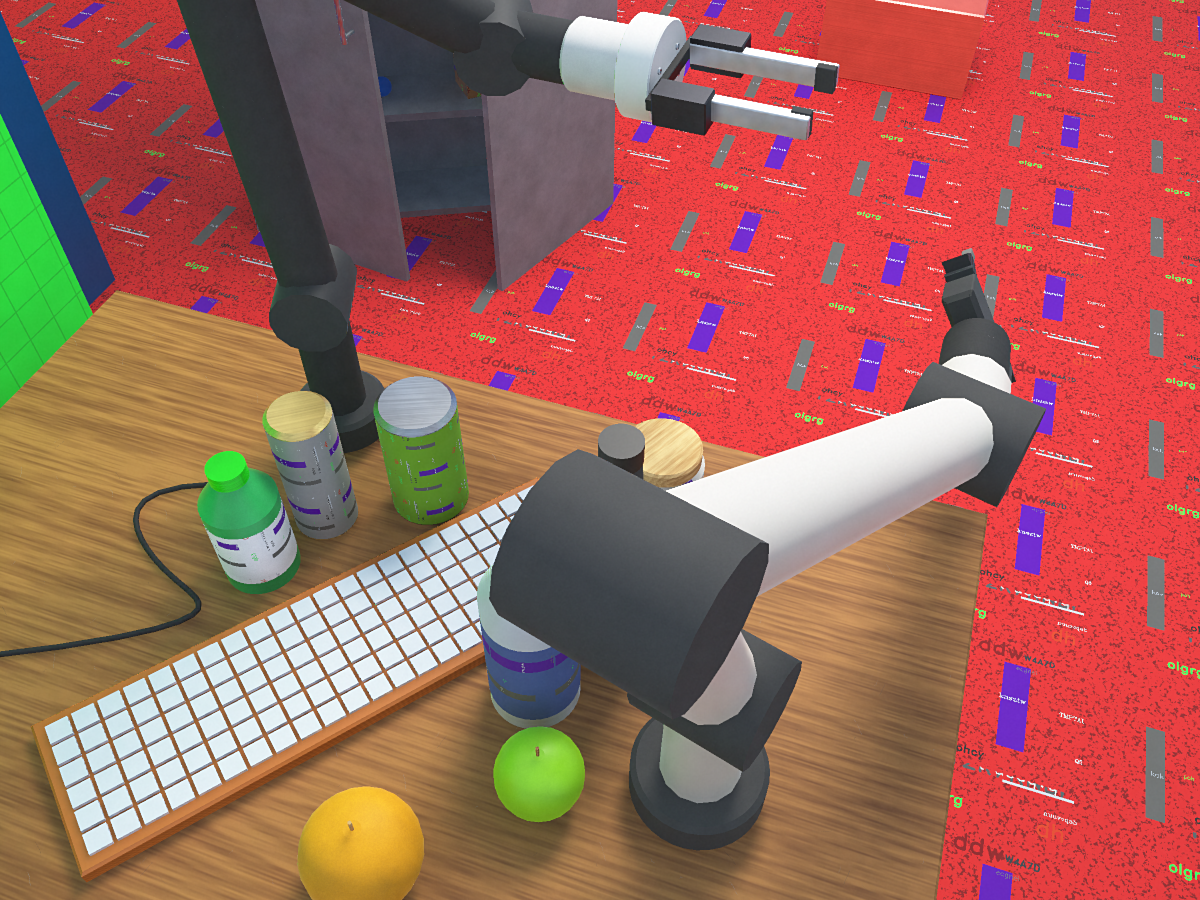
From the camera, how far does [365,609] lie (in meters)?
0.848

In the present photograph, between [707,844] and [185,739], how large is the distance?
0.380 meters

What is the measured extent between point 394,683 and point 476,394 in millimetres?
321

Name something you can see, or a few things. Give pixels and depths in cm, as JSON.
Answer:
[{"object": "can", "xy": [422, 449], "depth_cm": 84.4}]

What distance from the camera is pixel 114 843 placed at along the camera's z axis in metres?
0.726

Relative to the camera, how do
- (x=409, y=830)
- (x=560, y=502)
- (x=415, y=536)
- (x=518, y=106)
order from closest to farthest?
(x=560, y=502) → (x=409, y=830) → (x=415, y=536) → (x=518, y=106)

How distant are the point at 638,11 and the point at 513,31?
8.665ft

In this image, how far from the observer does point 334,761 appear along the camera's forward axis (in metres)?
0.781

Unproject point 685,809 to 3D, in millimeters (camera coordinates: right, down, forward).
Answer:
(58, 243, 723)

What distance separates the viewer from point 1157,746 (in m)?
1.683

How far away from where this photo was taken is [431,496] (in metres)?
0.889

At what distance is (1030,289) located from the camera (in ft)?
7.894

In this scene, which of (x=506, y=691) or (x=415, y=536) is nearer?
(x=506, y=691)

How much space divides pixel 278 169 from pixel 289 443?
202 mm

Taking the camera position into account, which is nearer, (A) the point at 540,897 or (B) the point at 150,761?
(A) the point at 540,897

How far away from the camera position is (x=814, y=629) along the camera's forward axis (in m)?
0.857

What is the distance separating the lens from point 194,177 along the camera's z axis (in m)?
2.663

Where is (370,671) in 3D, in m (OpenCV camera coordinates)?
(-0.174, 0.168, 0.810)
